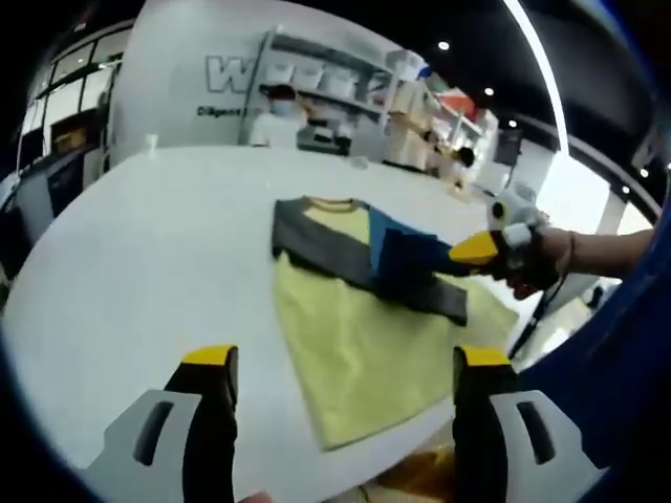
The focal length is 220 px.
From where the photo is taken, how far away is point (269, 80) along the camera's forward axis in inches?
62.59

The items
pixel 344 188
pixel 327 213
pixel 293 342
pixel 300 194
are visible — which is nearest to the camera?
pixel 293 342

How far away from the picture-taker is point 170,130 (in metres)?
1.691

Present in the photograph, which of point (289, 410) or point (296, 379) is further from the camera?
point (296, 379)

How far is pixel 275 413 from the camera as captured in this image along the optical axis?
12.8cm

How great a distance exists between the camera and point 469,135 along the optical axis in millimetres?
3489

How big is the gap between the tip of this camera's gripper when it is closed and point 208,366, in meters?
0.074

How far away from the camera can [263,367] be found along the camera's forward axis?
0.521ft

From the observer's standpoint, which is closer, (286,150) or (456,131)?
(286,150)

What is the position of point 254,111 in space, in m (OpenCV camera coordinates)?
(-0.980, -1.572, 2.021)

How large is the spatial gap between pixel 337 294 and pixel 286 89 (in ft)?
5.851

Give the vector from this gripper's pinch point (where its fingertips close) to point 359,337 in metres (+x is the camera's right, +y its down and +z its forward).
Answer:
(0.020, 0.035, 0.083)

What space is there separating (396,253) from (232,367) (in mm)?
179

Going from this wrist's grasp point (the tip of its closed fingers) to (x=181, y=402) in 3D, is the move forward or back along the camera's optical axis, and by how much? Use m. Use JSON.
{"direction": "back", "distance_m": 0.076}

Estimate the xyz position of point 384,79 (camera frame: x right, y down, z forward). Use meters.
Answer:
(0.596, -2.375, 2.367)

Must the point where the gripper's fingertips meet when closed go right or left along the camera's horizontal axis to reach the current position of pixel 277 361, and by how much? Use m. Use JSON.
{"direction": "left", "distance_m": 0.052}

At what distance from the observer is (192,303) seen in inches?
7.32

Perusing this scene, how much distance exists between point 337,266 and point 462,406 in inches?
9.21

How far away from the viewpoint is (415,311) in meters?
0.261

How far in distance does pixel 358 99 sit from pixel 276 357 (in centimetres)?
336.9

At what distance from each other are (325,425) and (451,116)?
412.5 cm

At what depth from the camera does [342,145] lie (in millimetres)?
2280

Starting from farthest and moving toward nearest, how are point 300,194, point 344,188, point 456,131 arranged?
point 456,131
point 344,188
point 300,194

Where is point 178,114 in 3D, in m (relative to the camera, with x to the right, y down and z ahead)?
(-1.836, -1.540, 1.654)

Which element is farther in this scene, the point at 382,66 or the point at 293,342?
the point at 382,66

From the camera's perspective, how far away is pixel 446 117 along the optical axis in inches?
114.79

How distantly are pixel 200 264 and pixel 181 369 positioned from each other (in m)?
0.197
